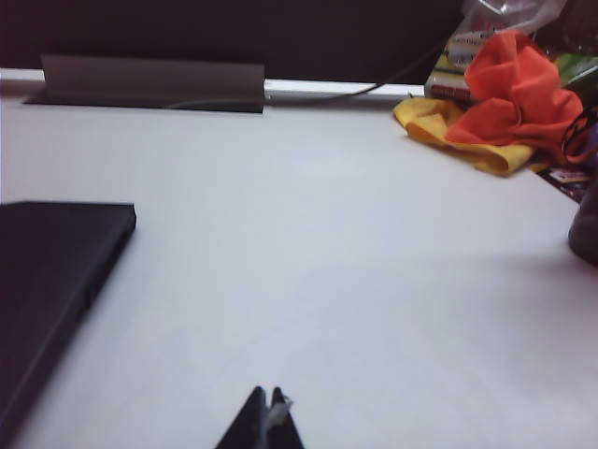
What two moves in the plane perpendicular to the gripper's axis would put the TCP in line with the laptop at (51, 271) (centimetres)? 17.1 cm left; 10.3 cm down
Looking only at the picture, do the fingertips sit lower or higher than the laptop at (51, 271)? lower
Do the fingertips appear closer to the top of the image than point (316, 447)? yes
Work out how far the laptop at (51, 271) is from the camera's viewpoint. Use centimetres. roughly 29.8 cm
